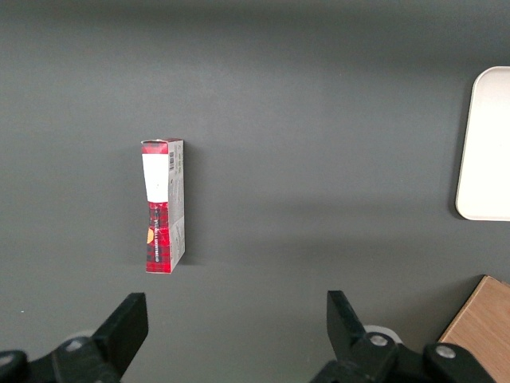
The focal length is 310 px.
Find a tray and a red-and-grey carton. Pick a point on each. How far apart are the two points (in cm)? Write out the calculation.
Tray: pixel (487, 144), depth ≈ 52.9 cm
Red-and-grey carton: pixel (163, 205), depth ≈ 44.7 cm
Offset in the image plane ≈ 54.2 cm
Depth offset = 52.9 − 44.7 = 8.2 cm
Distance = √(offset in the image plane² + depth offset²) = √(54.2² + 8.2²) = 54.8 cm
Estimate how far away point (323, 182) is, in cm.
53.9
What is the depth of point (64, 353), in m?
0.093
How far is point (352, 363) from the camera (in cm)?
8.6
